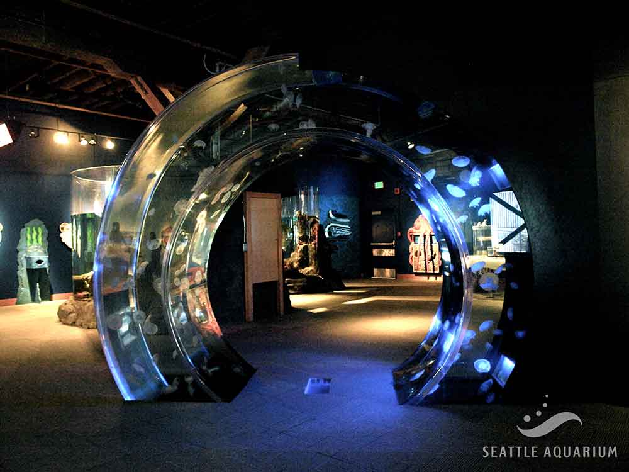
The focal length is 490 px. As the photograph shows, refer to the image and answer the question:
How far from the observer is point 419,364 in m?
4.20

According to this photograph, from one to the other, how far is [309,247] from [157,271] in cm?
926

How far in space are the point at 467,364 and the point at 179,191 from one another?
2.56m

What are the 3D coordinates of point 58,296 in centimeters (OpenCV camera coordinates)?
(-606, 144, 1162)

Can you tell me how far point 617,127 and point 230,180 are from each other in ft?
10.6

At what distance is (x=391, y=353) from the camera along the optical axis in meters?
5.25

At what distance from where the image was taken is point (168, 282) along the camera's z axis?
396 cm

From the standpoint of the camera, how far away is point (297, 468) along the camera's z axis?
8.41 ft

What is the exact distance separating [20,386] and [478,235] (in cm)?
413

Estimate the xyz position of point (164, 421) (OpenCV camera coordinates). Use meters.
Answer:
(-1.02, 1.26, 3.35)

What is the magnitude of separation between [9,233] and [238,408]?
9.81m

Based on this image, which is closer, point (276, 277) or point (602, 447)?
point (602, 447)

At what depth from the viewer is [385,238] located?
15727 millimetres

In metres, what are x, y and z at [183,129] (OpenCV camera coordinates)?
(-0.97, -0.80, 3.66)

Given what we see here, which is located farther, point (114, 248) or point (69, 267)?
point (69, 267)

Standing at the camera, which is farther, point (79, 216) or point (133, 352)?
point (79, 216)

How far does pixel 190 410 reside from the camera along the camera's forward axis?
3.58 metres

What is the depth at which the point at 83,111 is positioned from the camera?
11852mm

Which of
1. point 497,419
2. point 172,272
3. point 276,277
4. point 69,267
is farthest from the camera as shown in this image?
point 69,267

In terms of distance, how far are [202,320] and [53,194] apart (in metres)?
9.19

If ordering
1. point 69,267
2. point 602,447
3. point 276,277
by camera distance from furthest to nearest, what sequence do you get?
1. point 69,267
2. point 276,277
3. point 602,447

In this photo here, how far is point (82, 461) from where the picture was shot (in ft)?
8.99

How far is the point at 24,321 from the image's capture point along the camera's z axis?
841 centimetres
